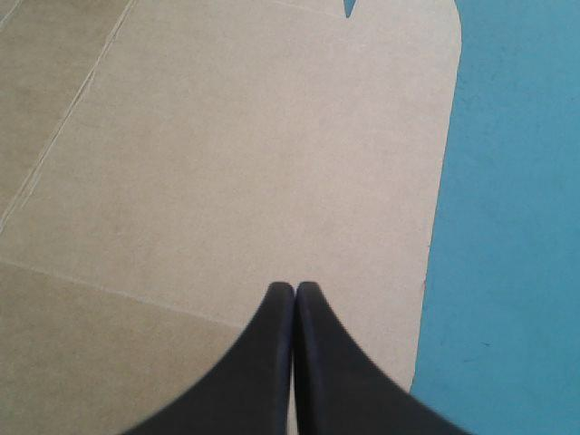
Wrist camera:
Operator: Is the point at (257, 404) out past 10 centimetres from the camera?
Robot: no
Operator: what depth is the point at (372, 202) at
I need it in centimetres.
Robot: 32.3
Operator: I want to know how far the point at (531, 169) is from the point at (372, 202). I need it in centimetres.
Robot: 12.7
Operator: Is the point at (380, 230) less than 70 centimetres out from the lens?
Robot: yes
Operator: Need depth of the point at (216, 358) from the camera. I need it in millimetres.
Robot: 273
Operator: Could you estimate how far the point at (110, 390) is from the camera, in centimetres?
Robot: 26.3
